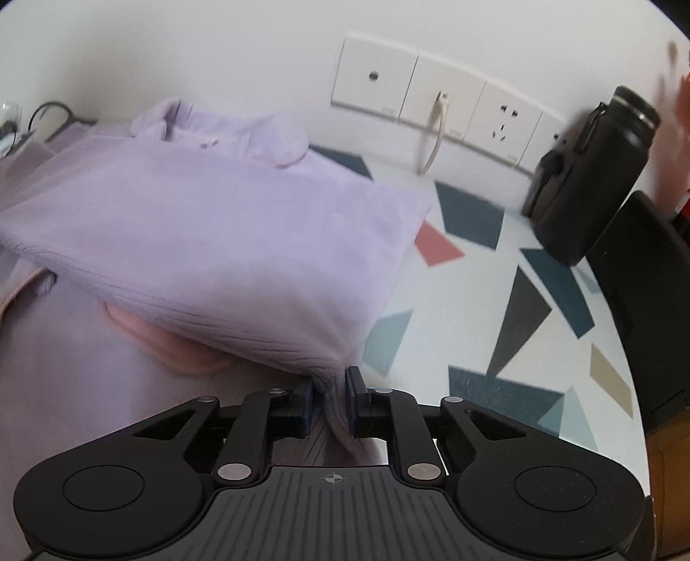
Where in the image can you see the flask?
[594,172]

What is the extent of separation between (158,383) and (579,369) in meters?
0.34

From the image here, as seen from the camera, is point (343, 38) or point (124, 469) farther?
point (343, 38)

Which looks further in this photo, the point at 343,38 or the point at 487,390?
the point at 343,38

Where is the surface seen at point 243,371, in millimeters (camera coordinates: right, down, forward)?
(-42, 36, 154)

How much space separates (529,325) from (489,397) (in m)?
0.10

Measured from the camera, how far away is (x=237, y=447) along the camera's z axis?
65 millimetres

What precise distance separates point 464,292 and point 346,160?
0.740 ft

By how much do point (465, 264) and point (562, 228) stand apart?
17.9cm

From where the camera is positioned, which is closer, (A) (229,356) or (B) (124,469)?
(B) (124,469)

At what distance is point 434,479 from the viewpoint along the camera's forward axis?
0.178ft

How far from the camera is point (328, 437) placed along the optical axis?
0.14 m

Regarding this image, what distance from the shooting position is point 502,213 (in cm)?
37.7

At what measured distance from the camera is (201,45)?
1.005 ft

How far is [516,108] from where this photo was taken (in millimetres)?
299

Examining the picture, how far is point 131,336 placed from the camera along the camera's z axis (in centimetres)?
16.2

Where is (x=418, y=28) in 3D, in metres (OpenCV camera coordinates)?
(0.105, -0.312, 0.262)

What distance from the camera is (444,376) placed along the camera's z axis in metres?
0.21

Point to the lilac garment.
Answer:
(224, 241)
